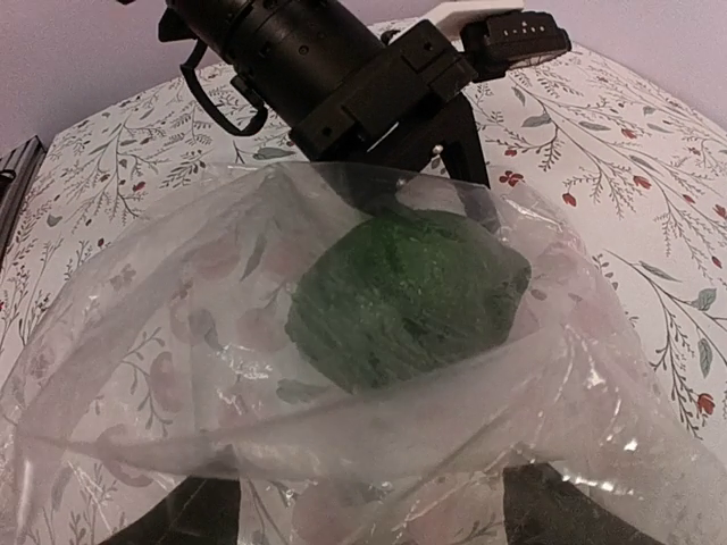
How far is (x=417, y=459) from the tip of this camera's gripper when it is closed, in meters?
0.04

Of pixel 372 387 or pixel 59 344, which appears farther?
pixel 59 344

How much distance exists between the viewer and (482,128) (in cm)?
27.2

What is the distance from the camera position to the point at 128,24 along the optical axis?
36.7 centimetres

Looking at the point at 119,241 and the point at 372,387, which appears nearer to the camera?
the point at 372,387

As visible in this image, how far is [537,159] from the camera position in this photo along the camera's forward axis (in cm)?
24.4

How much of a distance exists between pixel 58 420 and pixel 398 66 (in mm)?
222

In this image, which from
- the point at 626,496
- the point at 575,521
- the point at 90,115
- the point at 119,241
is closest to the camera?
the point at 575,521

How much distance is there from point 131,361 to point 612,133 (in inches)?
14.82

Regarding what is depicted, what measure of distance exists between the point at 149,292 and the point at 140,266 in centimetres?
2.5

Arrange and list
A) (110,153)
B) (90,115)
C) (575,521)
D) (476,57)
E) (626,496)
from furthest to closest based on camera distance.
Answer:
(90,115) > (110,153) > (476,57) > (626,496) > (575,521)

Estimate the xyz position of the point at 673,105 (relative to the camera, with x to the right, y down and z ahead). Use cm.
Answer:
(34.5, -18.6, 31.1)

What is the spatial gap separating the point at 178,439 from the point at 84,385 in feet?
0.23

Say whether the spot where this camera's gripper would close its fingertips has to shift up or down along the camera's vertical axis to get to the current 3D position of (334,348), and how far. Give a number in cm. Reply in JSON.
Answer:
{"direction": "up", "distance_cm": 2.4}

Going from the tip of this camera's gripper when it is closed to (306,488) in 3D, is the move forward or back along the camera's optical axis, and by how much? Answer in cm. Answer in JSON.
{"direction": "forward", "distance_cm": 3.3}

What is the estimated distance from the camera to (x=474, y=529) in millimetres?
113

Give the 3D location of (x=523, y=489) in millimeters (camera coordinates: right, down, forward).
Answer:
(38, 53, 78)

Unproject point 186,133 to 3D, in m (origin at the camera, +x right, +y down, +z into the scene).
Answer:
(-0.161, -0.123, 0.309)

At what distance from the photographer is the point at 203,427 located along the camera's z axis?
0.470 feet

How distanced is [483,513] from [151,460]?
13.5cm

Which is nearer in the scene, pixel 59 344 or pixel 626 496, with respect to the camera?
pixel 626 496

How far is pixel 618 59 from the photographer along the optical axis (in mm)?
384

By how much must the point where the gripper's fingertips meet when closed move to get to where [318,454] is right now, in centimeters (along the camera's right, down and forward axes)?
(-1.9, 1.6, 3.9)

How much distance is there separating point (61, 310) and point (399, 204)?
21.3 cm

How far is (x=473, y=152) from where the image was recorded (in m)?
0.15

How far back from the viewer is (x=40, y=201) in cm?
27.7

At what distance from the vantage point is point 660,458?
115mm
